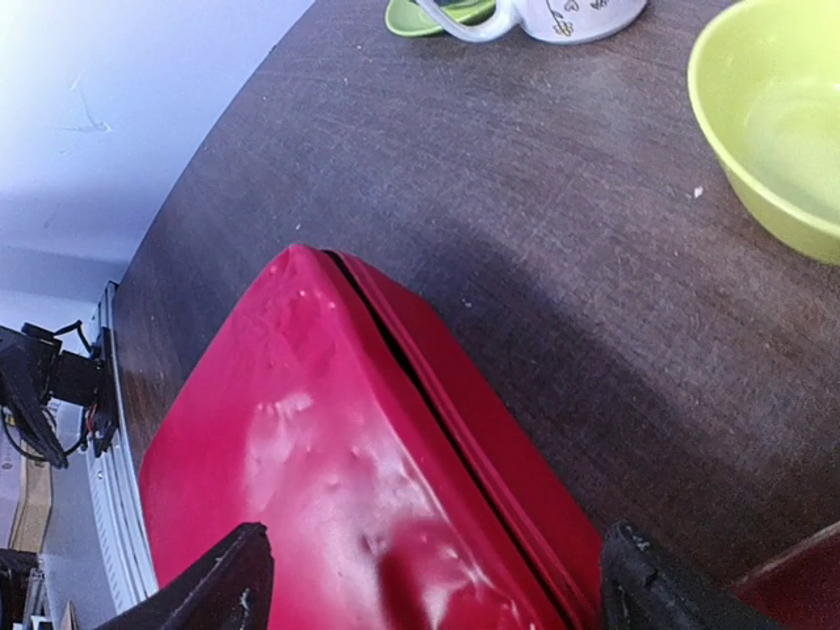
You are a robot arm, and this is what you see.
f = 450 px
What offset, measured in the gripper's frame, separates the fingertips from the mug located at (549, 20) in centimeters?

right: 6 centimetres, then up: 15 centimetres, then forward: 19 centimetres

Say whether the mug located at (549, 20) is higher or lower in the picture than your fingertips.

higher

